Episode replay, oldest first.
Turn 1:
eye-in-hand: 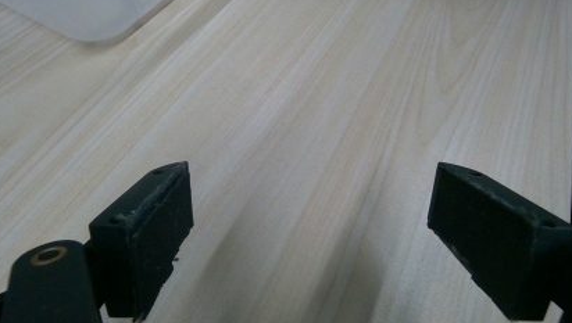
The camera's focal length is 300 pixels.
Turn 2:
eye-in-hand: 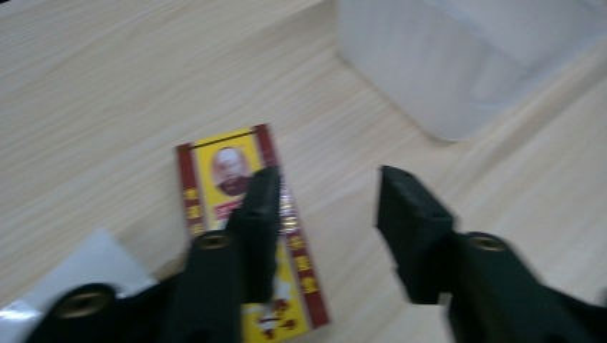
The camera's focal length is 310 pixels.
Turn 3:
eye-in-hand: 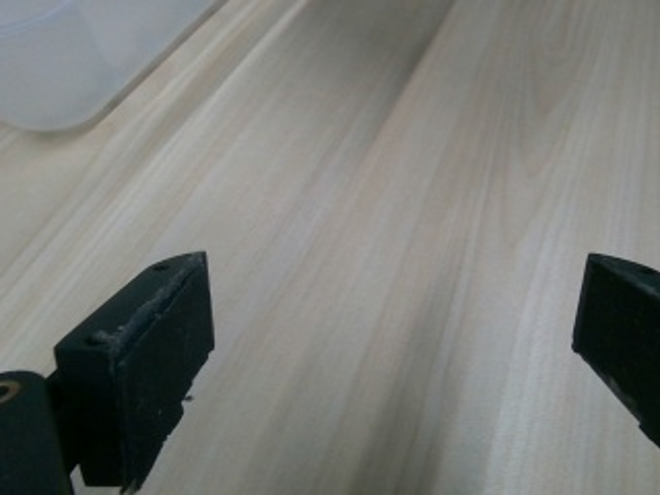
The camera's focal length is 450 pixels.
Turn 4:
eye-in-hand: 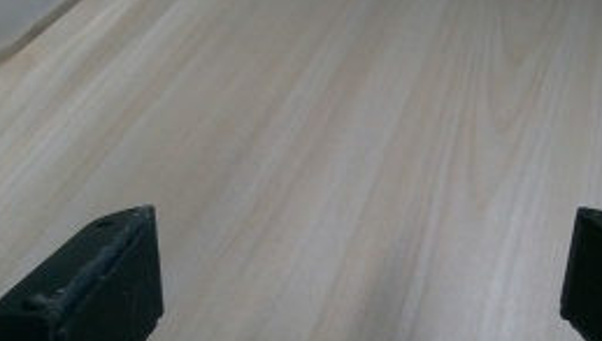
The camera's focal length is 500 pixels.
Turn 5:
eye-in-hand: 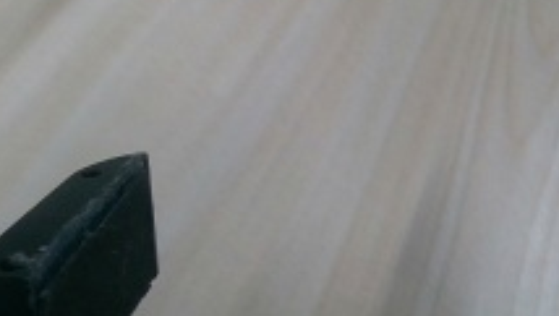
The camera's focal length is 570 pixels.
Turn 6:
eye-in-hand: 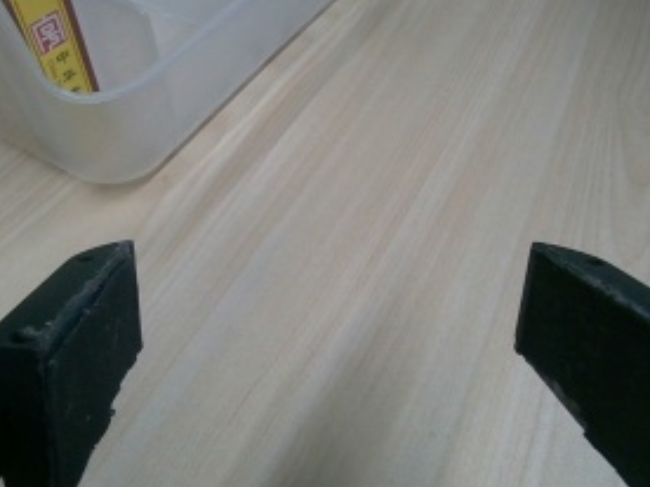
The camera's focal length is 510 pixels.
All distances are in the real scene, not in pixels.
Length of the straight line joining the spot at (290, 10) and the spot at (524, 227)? About 13.5 centimetres
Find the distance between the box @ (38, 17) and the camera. About 14.5 centimetres
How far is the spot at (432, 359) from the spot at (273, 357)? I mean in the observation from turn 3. About 5.1 centimetres
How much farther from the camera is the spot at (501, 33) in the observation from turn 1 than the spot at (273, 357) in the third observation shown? 4.9 centimetres
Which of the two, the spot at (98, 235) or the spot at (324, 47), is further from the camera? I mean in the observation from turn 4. The spot at (324, 47)
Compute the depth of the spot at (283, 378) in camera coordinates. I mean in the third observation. About 13.8 centimetres
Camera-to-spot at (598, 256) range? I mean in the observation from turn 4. About 8.4 centimetres
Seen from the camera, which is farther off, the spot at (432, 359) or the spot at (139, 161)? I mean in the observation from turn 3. The spot at (139, 161)
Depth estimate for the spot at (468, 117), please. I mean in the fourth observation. About 19.6 centimetres
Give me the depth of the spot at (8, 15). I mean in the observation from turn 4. About 16.8 centimetres
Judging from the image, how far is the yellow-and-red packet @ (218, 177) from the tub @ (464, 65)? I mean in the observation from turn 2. About 14.2 centimetres
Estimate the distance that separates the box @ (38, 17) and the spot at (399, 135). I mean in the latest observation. About 14.1 centimetres
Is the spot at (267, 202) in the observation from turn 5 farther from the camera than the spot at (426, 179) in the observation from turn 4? No
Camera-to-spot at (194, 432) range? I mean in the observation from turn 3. About 12.9 centimetres
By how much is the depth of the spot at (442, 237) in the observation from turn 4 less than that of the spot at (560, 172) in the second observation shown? 4.4 centimetres
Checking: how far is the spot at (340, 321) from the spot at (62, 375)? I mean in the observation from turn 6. About 11.2 centimetres
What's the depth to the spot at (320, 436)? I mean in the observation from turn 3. About 13.0 centimetres
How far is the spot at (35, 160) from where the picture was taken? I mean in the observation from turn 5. About 15.0 centimetres
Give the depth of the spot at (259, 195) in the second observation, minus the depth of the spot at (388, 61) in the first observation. -8.6 centimetres
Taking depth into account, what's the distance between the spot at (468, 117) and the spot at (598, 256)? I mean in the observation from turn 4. About 11.8 centimetres
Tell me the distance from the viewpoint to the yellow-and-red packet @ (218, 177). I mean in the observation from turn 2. About 17.6 centimetres
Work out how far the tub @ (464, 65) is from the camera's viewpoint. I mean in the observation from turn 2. About 15.3 centimetres
